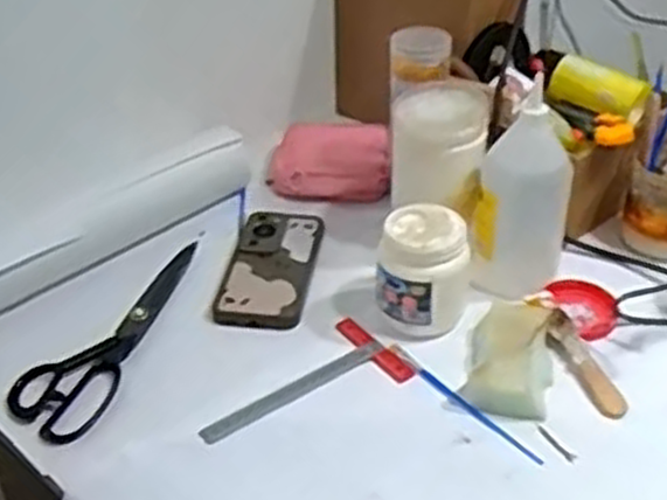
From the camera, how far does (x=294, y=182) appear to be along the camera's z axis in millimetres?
969

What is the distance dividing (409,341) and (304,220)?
19.6cm

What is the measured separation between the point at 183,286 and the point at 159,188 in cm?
11.8

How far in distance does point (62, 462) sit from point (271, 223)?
0.322m

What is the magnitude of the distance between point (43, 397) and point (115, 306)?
7.54 inches

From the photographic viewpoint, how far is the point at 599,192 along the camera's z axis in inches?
35.10

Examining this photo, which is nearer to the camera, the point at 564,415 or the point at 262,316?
the point at 564,415

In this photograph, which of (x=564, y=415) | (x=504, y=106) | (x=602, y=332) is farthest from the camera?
(x=504, y=106)

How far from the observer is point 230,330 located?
31.41 inches

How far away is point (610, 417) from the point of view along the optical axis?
0.701 meters

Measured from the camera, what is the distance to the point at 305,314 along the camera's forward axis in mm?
812

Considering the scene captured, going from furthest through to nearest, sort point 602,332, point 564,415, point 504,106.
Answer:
1. point 504,106
2. point 602,332
3. point 564,415

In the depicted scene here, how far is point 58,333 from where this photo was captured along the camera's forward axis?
875mm

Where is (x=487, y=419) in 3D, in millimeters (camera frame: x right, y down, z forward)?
(118, 130, 703)

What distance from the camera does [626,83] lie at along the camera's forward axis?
93.3 cm

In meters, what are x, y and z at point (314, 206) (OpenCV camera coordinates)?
(-0.019, -0.045, 0.946)

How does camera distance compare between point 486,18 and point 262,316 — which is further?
point 486,18

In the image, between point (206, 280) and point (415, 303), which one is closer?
point (415, 303)

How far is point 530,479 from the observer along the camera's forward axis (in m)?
0.652

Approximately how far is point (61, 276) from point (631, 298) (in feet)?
1.687

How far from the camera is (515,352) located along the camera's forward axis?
0.741m

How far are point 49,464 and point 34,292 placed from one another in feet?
0.674

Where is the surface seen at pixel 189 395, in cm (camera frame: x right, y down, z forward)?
(-11.4, 11.6, 73.5)
